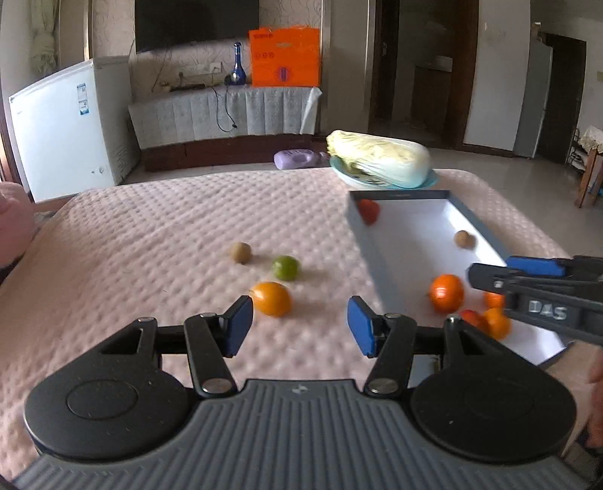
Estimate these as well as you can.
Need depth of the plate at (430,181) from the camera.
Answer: Roughly 46.7 cm.
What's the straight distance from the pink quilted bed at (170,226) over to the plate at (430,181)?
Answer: Close to 44.2 cm.
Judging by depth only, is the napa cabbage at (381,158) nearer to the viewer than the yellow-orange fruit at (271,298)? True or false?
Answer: false
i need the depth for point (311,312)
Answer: Close to 26.8 cm.
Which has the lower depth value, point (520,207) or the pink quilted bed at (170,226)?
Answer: The pink quilted bed at (170,226) is nearer the lens.
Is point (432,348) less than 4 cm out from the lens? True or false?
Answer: false
